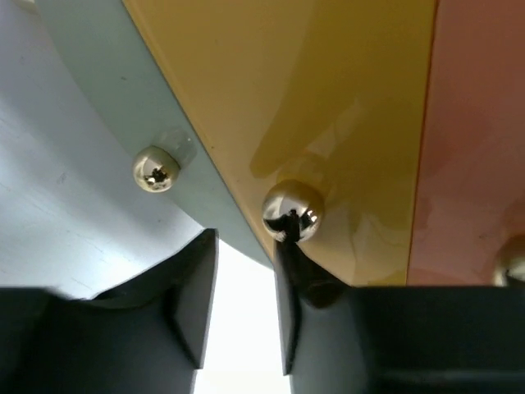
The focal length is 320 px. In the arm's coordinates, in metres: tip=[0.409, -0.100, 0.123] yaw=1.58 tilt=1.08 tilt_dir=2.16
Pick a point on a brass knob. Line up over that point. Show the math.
Brass knob: at (156, 170)
Spot straight below the gripper: (104, 191)
Error right in the picture ~ -0.011 m (measured in the arm's xy plane; from this camera angle, the point appears right of the landing spot)
Error up in the picture ~ 0.027 m
Picture right, in the arm's axes = (cos(yaw), sin(yaw)) = (cos(1.58), sin(1.58)) = (-0.009, 1.000)
Picture up, in the arm's axes = (-sin(yaw), cos(yaw)) = (-1.000, -0.009)
Move = error right * picture right + error up * picture up = -0.011 * (-0.009, 1.000) + 0.027 * (-1.000, -0.009) = (-0.027, -0.011) m
New position = tip + move = (0.409, -0.100) + (-0.027, -0.011) = (0.382, -0.111) m
Length of the move = sqrt((-0.027)**2 + (-0.011)**2) = 0.029 m
Lined up to begin with (within 0.02 m)? 0.029 >= 0.02, so no
